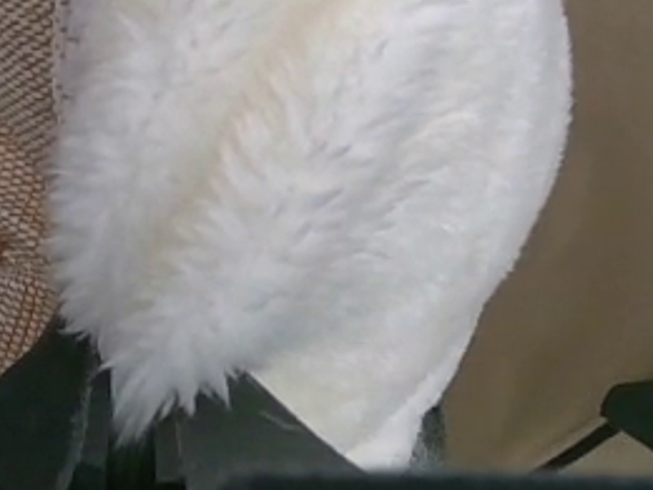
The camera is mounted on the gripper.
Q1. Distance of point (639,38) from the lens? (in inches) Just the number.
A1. 18.8

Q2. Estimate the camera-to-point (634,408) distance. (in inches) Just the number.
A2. 14.8

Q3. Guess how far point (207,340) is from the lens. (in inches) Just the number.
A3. 3.8

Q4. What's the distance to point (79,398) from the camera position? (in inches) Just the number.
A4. 3.6

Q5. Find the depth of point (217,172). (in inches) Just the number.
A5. 3.9

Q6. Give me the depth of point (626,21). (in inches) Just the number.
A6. 19.0

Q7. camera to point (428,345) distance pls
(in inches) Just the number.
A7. 5.2

